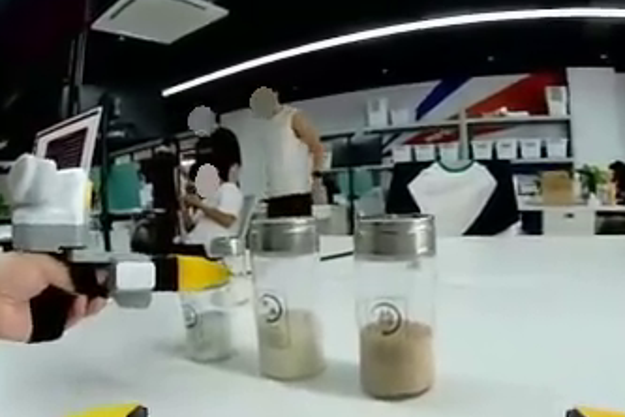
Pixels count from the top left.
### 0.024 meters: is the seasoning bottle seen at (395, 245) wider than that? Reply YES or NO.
YES

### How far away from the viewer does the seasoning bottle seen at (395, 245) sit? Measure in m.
0.244 meters

